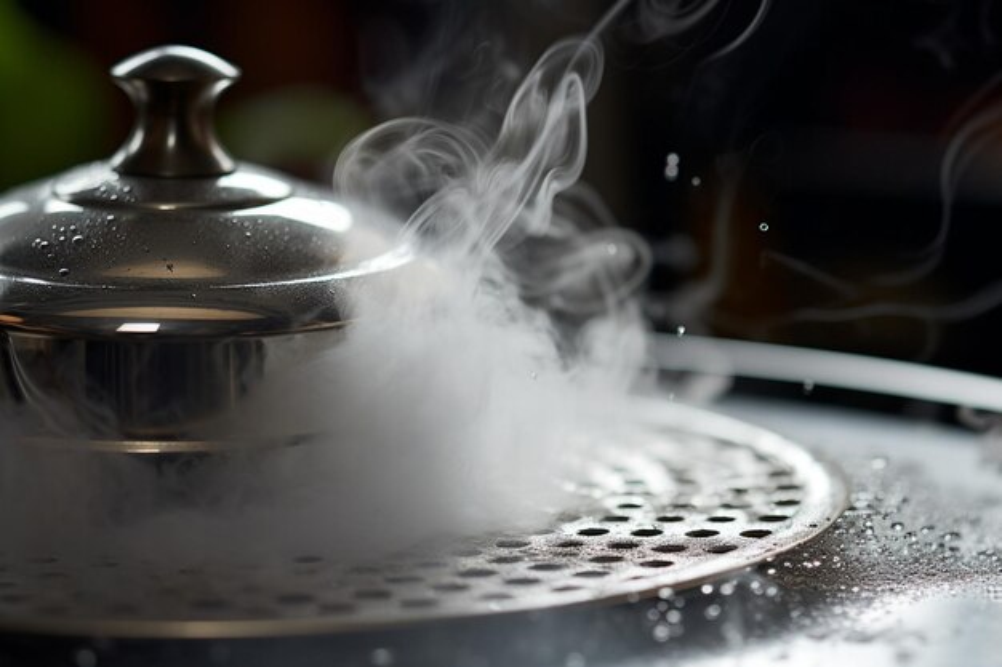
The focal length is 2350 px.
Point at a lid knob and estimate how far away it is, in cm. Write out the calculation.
Position in the image: (173, 112)
Opposite edges: (172, 176), (176, 47)
Size in the image = sqrt((176 - 172)^2 + (176 - 47)^2) = 129 px
Physical size: about 3.9 cm
Depth = focal length * physical size / size in the image = 2350 * 3.9 / 129 = 71.0 cm
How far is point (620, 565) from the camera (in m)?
0.655
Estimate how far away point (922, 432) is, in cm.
79.9
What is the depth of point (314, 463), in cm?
67.3
